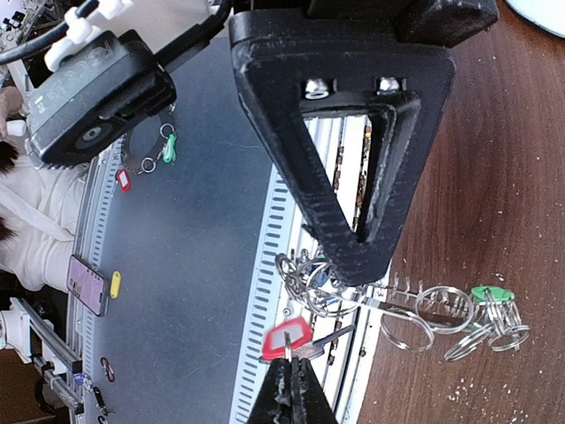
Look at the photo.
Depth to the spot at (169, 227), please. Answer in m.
0.424 meters
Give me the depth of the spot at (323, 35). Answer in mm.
67 millimeters
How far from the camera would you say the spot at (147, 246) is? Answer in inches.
17.2 inches
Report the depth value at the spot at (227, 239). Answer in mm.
380 millimeters
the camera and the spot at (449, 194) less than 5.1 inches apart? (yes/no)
no
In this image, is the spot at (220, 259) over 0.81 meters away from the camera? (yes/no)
no
